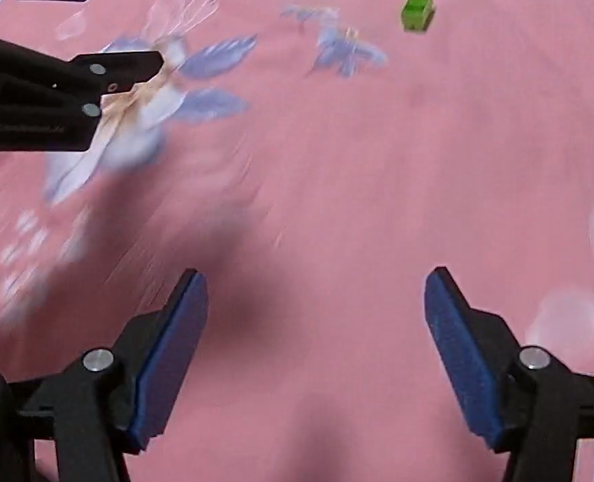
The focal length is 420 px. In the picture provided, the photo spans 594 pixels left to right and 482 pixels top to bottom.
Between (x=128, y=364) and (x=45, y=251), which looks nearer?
(x=128, y=364)

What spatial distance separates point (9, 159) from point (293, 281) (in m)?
0.304

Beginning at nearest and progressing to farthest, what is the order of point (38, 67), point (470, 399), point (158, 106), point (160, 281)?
point (470, 399)
point (38, 67)
point (160, 281)
point (158, 106)

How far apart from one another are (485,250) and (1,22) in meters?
0.722

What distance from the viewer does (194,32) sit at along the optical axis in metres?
0.375

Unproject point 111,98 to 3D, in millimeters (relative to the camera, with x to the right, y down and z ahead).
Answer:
(-176, -127, 349)

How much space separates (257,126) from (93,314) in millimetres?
183

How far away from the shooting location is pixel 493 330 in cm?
8.8

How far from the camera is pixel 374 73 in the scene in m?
0.320

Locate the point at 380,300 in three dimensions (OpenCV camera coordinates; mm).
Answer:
(48, 36, 242)

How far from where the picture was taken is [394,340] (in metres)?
0.230

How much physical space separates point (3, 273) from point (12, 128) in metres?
0.221

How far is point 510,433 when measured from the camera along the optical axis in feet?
0.215

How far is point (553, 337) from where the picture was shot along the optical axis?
0.212 metres

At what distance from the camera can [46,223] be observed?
0.961 feet

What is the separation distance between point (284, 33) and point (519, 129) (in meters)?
0.226

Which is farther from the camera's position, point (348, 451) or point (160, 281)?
point (160, 281)

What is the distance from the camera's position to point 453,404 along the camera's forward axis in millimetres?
207

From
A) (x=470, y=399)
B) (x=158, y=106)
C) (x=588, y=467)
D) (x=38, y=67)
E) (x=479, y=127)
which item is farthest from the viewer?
(x=158, y=106)

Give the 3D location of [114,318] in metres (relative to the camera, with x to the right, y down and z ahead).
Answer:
(-0.116, 0.053, 0.248)

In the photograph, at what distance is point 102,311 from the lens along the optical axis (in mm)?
251

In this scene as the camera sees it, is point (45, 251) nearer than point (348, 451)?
No

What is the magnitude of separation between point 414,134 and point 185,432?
0.251m
